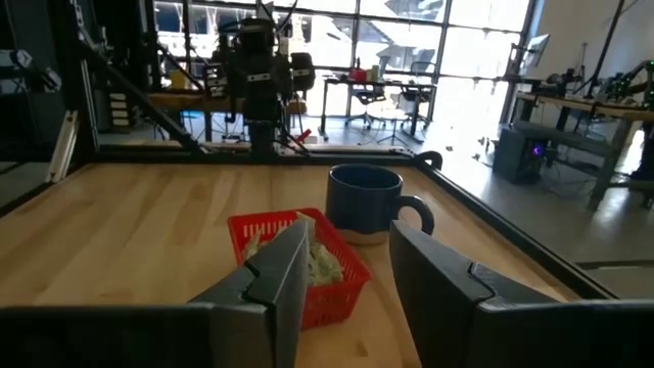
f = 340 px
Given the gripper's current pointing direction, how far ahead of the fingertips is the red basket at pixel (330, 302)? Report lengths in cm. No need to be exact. about 15 cm
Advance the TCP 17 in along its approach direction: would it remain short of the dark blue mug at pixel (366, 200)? no
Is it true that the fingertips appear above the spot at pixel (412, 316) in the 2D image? yes
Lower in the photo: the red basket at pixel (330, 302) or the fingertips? the red basket at pixel (330, 302)
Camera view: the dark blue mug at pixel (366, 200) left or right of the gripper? right
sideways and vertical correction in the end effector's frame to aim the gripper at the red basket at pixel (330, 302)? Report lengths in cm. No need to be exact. left: 1 cm and down: 15 cm
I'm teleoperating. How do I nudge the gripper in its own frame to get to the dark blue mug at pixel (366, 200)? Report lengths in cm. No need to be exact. right: 4 cm, down: 12 cm and forward: 30 cm
